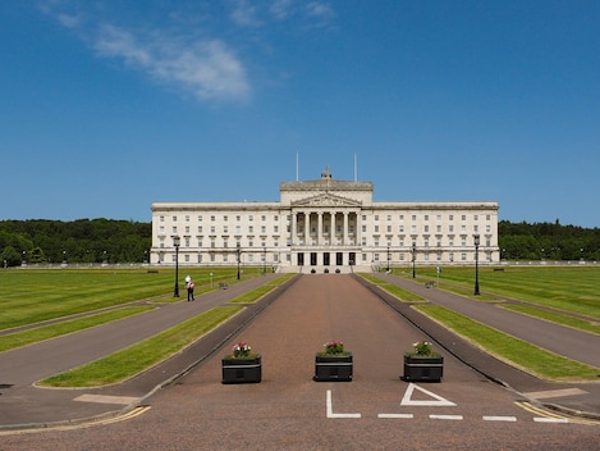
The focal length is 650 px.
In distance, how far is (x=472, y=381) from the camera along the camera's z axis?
2170 cm

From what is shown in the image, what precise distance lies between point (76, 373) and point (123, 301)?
116ft

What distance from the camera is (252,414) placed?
56.5 feet

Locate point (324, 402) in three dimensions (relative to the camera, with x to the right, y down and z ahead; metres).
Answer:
(0.69, 4.99, 18.41)

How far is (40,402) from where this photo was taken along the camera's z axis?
1889cm

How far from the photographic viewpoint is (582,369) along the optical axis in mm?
23160

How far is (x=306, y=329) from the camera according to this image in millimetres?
36440

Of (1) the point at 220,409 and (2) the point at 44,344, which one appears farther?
(2) the point at 44,344

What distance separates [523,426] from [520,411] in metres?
1.51

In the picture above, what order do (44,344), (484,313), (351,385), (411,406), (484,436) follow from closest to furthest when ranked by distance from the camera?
(484,436)
(411,406)
(351,385)
(44,344)
(484,313)

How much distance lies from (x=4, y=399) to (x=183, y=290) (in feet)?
179

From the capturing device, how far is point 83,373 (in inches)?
913

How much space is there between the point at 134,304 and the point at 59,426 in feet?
129

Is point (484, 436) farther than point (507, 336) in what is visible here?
No

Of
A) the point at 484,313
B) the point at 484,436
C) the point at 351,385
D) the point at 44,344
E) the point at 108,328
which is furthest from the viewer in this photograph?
the point at 484,313

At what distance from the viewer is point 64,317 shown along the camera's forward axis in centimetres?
4481

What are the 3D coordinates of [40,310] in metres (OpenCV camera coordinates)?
(-19.25, 6.32, 49.06)

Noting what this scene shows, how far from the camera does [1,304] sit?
53.8 metres

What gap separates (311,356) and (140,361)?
6.81 meters

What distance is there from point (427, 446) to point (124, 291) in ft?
200

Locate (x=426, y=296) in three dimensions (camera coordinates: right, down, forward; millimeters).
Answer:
(11823, 6635, 60738)

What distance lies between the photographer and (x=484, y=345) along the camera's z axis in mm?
29521

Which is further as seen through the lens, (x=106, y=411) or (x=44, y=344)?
(x=44, y=344)
